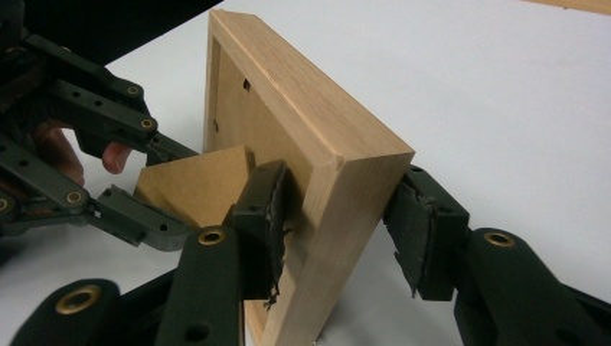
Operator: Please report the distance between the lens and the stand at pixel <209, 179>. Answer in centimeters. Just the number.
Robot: 14.3
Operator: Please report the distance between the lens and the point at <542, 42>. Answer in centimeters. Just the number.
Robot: 24.2
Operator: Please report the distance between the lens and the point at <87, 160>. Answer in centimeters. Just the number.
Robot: 29.3
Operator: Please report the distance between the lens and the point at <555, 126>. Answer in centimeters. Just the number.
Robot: 19.3
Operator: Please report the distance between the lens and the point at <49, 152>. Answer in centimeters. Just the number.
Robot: 17.1
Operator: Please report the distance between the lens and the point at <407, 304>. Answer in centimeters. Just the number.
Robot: 15.2
